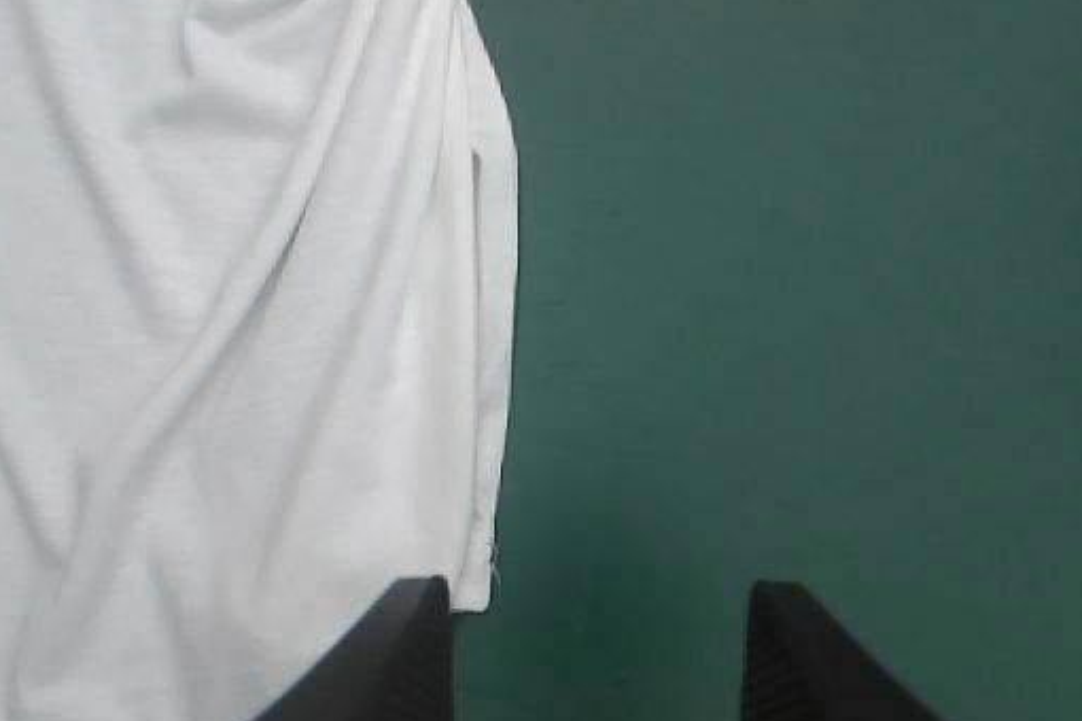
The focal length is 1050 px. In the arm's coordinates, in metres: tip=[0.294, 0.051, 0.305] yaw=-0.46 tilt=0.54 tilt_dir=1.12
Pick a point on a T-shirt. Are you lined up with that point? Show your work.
T-shirt: at (166, 302)
Where the gripper would land: (587, 598)
Gap right in the image ≈ -0.142 m
Gap up in the image ≈ 0.094 m
Image right, in the arm's axes = (cos(yaw), sin(yaw)) = (cos(-0.46), sin(-0.46)) = (0.896, -0.444)
Image up, in the arm's axes = (-sin(yaw), cos(yaw)) = (0.444, 0.896)
Move = gap right * image right + gap up * image up = -0.142 * (0.896, -0.444) + 0.094 * (0.444, 0.896) = (-0.085, 0.147) m
Target = tip + move = (0.294, 0.051) + (-0.085, 0.147) = (0.209, 0.198) m
Length of the move = sqrt((-0.085)^2 + 0.147^2) = 0.170 m
Lined up (within 0.02 m)? 0.170 >= 0.02, so no
